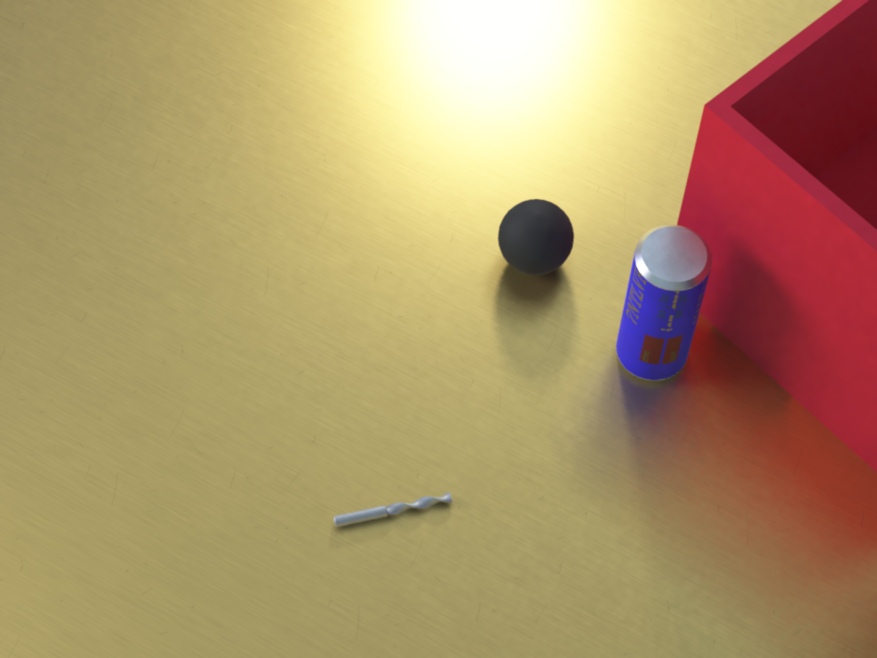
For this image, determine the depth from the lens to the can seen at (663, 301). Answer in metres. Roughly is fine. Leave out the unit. 1.4
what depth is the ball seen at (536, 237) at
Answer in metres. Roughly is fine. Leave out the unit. 1.5
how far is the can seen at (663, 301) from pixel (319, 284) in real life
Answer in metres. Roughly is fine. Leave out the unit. 0.3
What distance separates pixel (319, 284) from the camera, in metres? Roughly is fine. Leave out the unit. 1.5
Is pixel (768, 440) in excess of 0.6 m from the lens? yep
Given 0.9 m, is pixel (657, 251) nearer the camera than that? nope
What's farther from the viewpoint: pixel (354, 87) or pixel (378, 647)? pixel (354, 87)
